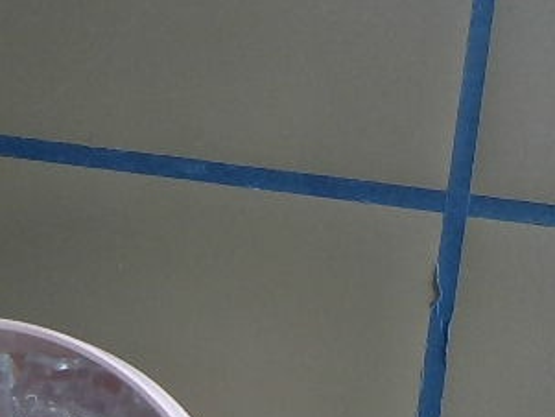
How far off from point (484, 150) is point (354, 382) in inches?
4.74

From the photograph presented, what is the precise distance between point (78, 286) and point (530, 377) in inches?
8.29

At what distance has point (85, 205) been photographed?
0.41 m

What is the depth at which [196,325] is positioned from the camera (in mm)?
397

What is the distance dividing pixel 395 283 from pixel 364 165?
56 mm

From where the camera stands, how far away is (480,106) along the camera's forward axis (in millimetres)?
382

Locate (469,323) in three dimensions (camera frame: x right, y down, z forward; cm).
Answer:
(8.6, 5.2, 37.5)

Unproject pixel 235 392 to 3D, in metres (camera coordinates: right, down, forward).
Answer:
(-0.019, 0.083, 0.391)

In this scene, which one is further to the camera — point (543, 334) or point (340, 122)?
point (340, 122)

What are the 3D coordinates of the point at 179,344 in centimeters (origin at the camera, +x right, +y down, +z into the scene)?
(-4.4, 6.2, 39.8)

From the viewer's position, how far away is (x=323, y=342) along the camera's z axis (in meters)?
0.39

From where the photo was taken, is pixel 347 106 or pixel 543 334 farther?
pixel 347 106

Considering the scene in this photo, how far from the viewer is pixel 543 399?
1.202 feet

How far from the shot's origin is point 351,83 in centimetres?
39.4

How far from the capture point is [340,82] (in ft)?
1.30

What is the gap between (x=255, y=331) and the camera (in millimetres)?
392

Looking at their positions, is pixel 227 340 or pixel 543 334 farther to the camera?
pixel 227 340

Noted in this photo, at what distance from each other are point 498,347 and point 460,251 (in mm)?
46

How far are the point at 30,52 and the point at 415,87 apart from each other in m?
0.18

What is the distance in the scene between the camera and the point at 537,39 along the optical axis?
1.246ft
